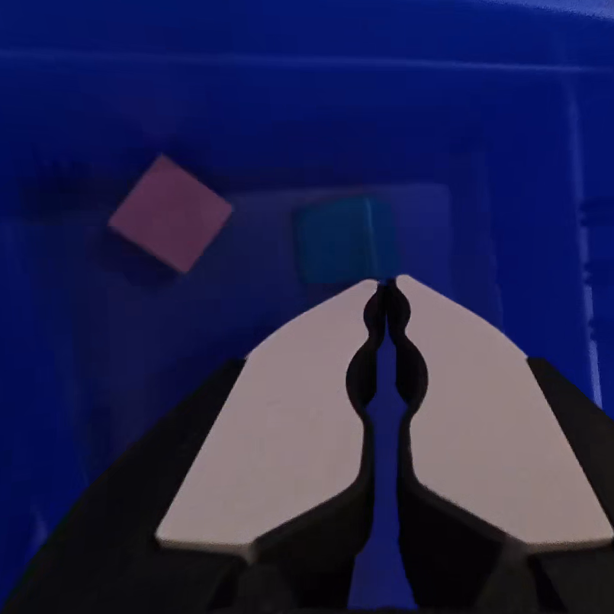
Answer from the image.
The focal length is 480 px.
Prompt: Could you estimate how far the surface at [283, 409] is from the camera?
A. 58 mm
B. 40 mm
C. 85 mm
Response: C

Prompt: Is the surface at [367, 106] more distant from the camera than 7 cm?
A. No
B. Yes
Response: B

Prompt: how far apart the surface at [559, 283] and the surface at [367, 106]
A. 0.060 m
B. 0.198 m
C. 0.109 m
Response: C

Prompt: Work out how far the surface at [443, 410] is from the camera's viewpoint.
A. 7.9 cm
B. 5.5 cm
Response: A

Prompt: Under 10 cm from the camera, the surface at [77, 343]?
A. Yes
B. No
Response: B

